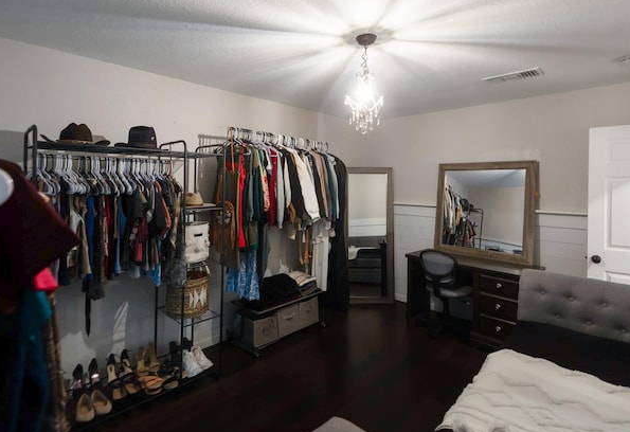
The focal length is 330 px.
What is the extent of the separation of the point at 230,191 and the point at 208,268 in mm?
694

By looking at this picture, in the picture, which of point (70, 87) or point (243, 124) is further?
point (243, 124)

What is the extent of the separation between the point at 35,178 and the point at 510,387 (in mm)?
2486

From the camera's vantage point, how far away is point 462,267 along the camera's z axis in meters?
3.22

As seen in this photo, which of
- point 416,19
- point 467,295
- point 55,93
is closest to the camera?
point 416,19

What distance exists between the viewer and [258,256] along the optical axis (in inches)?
116

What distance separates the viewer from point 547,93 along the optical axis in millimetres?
3119

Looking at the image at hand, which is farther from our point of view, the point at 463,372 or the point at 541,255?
the point at 541,255

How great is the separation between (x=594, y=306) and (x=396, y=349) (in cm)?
156

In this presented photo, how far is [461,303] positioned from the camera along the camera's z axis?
372 cm

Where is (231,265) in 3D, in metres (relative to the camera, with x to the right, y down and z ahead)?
(-0.68, 0.41, 2.73)

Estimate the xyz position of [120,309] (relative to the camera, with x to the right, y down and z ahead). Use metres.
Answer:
(-1.48, 0.71, 2.53)

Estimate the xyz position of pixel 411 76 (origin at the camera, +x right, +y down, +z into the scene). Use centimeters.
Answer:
(77, -112, 269)

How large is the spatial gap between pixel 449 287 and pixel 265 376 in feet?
6.25

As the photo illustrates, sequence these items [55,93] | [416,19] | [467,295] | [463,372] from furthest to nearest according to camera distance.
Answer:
[467,295] > [463,372] > [55,93] > [416,19]

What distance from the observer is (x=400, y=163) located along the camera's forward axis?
13.8ft

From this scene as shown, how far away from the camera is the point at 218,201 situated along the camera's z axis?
284 cm

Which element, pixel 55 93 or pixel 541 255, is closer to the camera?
pixel 55 93

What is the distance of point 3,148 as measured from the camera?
2.07 m

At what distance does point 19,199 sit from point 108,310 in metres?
2.13

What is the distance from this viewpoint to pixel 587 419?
127 cm

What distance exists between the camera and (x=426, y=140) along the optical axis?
3.98 metres

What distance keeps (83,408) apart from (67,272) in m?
0.86
